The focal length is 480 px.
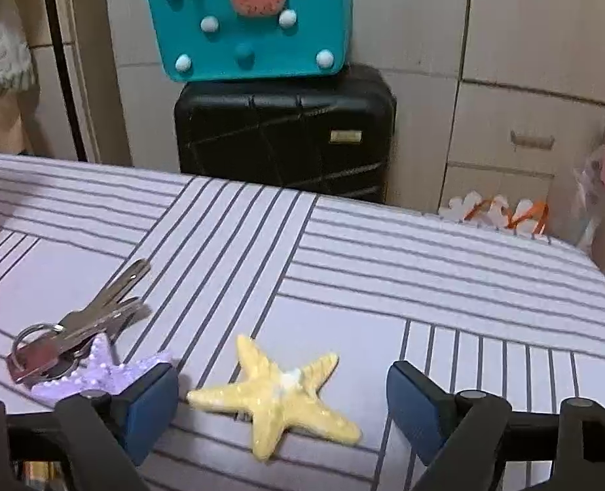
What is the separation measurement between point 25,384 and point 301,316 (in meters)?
0.11

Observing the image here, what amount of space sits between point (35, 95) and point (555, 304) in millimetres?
1325

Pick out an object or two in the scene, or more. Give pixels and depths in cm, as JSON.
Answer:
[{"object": "yellow ceramic starfish", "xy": [277, 394], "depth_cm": 15.1}]

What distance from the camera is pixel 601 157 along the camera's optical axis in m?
0.84

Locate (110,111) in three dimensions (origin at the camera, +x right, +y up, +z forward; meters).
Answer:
(-0.502, 0.358, 1.182)

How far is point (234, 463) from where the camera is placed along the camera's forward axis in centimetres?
13.9

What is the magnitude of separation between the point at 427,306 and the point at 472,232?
0.06 meters

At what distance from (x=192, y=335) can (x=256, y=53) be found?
65.0 centimetres

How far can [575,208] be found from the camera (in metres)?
0.88

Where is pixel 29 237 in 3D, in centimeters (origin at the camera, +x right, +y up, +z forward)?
(-14.2, 0.5, 22.6)

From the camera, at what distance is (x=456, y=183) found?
1.03 m

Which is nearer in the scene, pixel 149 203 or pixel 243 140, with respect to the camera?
pixel 149 203

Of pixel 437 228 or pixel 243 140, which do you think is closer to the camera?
pixel 437 228

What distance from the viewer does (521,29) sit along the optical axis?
2.624 feet

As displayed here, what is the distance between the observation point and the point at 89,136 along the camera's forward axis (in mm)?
1162

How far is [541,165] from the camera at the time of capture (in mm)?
970

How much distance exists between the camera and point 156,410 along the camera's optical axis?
113mm

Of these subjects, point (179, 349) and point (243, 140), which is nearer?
point (179, 349)
